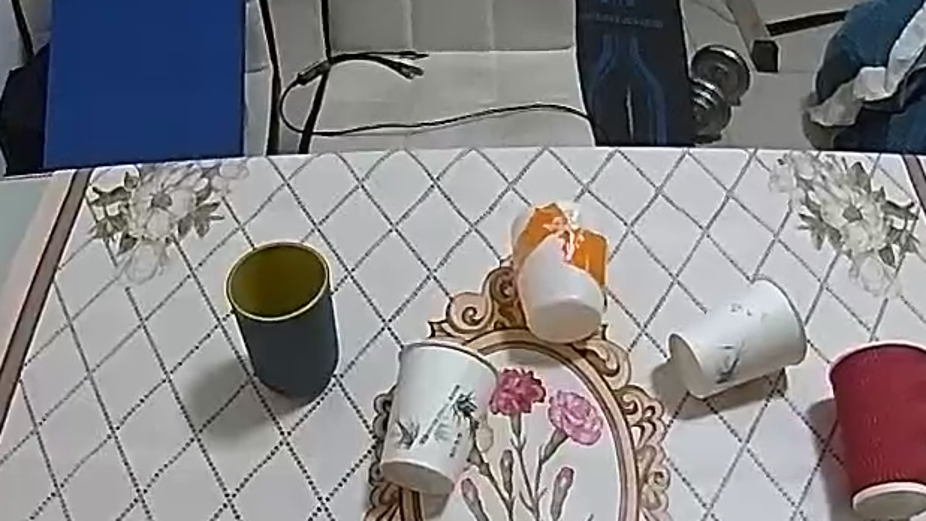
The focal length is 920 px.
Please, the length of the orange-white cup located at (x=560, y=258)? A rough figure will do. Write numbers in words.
eleven centimetres

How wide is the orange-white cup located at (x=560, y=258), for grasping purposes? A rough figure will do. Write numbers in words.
seven centimetres

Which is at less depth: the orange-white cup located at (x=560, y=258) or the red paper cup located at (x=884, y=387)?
the red paper cup

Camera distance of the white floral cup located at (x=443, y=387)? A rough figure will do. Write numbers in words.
sixty-three centimetres

